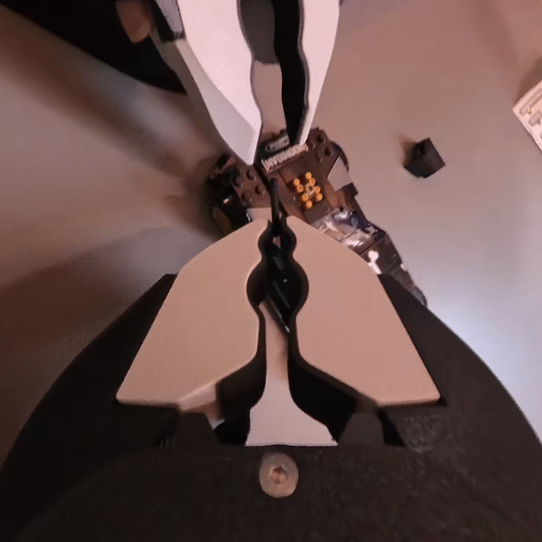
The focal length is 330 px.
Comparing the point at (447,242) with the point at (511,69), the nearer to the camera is the point at (447,242).
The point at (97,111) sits 161mm from the camera.
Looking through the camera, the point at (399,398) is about 66mm away.
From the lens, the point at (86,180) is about 158mm away.
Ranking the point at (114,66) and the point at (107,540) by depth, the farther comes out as the point at (114,66).
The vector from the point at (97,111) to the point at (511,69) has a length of 362mm.
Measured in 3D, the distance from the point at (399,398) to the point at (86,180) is 161mm.
